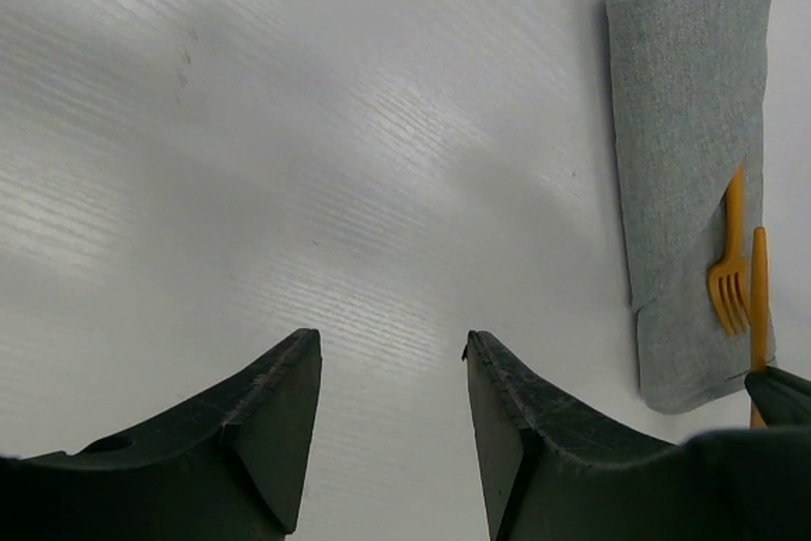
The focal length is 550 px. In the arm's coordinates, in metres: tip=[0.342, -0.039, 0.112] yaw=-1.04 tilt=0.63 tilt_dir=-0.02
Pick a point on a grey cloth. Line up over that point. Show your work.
Grey cloth: at (688, 23)
Where the gripper would land: (317, 239)
Offset right in the image ≈ 0.154 m
Offset up in the image ≈ 0.086 m
Image right, in the arm's axes = (cos(yaw), sin(yaw)) = (cos(-1.04), sin(-1.04)) = (0.506, -0.862)
Image up, in the arm's axes = (-sin(yaw), cos(yaw)) = (0.862, 0.506)
Move = offset right × image right + offset up × image up = 0.154 × (0.506, -0.862) + 0.086 × (0.862, 0.506) = (0.152, -0.089) m
Target = tip + move = (0.342, -0.039) + (0.152, -0.089) = (0.494, -0.128) m
Length of the move = √(0.152² + (-0.089)²) = 0.176 m
Lined up already (within 0.02 m)? 0.176 ≥ 0.02, so no
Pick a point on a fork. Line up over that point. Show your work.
Fork: at (729, 293)
Where the gripper would land: (317, 239)
Offset right in the image ≈ 0.239 m
Offset up in the image ≈ -0.057 m
Image right, in the arm's axes = (cos(yaw), sin(yaw)) = (cos(-1.04), sin(-1.04)) = (0.506, -0.862)
Image up, in the arm's axes = (-sin(yaw), cos(yaw)) = (0.862, 0.506)
Move = offset right × image right + offset up × image up = 0.239 × (0.506, -0.862) + (-0.057) × (0.862, 0.506) = (0.072, -0.235) m
Target = tip + move = (0.342, -0.039) + (0.072, -0.235) = (0.414, -0.274) m
Length of the move = √(0.072² + (-0.235)²) = 0.246 m
Lined up already (within 0.02 m)? 0.246 ≥ 0.02, so no
